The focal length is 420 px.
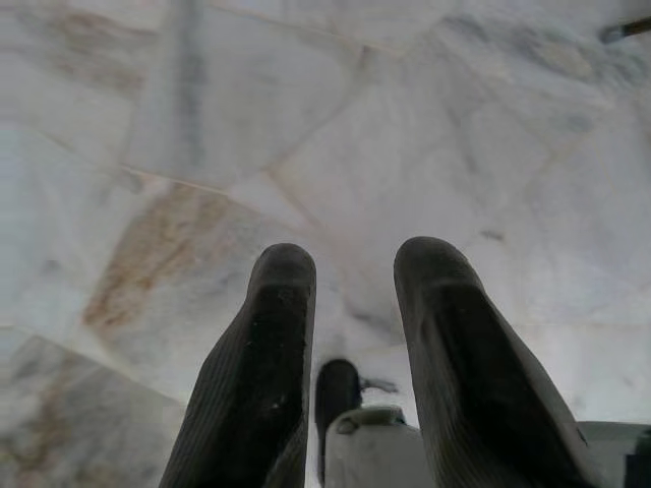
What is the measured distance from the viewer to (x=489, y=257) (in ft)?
2.203

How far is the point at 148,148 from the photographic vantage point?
66.2 centimetres

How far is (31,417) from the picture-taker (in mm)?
612

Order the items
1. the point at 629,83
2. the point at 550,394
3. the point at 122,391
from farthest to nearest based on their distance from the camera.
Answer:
the point at 629,83, the point at 122,391, the point at 550,394

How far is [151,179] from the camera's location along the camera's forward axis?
656mm

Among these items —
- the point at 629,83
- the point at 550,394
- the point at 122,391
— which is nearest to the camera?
the point at 550,394

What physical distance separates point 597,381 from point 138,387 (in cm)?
72.5

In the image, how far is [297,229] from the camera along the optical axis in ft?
2.157

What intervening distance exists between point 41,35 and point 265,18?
387 mm

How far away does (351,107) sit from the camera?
2.255 ft

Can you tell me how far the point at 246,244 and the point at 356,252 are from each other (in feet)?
0.571

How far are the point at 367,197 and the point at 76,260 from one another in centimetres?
46.7

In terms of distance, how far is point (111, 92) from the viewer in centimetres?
67.5

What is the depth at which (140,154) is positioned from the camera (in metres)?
0.661

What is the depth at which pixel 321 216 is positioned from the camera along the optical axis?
66.2 cm

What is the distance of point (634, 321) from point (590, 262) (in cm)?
12.0

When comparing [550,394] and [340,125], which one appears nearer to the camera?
[550,394]

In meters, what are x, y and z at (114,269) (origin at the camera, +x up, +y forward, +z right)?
(-0.042, 0.639, -0.332)

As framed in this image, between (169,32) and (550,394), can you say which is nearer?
(550,394)

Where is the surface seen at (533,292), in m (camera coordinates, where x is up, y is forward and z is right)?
(-0.080, 0.671, 0.336)

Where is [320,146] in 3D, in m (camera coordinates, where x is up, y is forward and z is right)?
(0.158, 0.676, -0.011)

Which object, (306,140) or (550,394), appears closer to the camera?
(550,394)

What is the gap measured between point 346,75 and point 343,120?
3.17 inches
